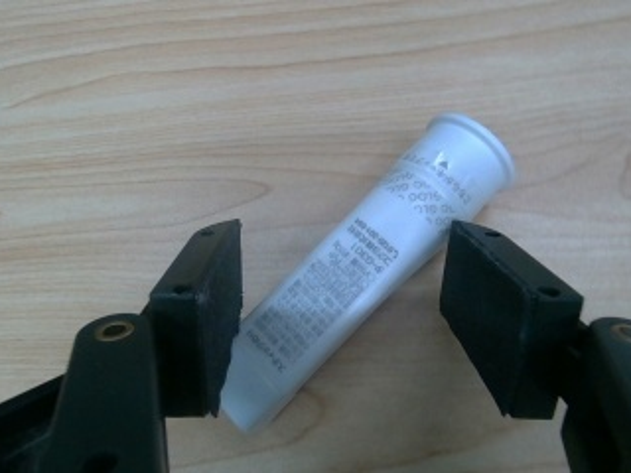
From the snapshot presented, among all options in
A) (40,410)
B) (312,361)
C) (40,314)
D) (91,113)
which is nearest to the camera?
(40,410)

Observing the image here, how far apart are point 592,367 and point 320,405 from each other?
2.55 inches

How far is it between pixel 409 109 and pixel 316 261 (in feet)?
0.200

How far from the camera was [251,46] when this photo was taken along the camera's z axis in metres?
0.157

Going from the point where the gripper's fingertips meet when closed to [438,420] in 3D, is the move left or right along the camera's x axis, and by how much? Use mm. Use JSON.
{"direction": "right", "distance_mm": 25}

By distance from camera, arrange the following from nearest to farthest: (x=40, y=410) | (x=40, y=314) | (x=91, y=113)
(x=40, y=410), (x=40, y=314), (x=91, y=113)

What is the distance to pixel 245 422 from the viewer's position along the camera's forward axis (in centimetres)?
10.4

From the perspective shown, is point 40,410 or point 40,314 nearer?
point 40,410

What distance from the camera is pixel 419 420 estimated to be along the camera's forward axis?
4.14 inches

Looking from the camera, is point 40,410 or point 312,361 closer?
point 40,410

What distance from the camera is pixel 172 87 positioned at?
0.511 feet

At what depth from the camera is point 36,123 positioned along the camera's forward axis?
15.9 cm

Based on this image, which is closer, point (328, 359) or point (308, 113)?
point (328, 359)

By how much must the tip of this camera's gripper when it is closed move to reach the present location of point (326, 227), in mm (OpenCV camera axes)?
(-2, -9, 15)

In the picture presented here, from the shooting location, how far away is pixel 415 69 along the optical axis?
0.470 ft

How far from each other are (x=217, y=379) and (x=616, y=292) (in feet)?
0.326

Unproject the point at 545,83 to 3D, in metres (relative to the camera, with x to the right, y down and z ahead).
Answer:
(0.071, -0.047, 0.134)

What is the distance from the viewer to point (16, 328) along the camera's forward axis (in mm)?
129

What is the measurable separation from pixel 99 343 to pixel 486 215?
0.102 m

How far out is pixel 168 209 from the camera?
137 millimetres

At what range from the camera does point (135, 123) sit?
0.152 metres

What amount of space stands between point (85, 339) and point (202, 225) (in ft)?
0.237

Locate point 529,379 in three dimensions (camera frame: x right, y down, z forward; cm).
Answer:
(3.6, 2.4, 7.2)

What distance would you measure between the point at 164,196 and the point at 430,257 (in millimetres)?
86

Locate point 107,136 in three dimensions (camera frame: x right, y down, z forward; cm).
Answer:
(-7.5, -3.6, 15.2)

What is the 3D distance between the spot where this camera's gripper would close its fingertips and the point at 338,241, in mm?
5

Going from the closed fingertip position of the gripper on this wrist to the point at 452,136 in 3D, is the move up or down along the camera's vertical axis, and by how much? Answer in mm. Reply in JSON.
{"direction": "up", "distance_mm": 33}
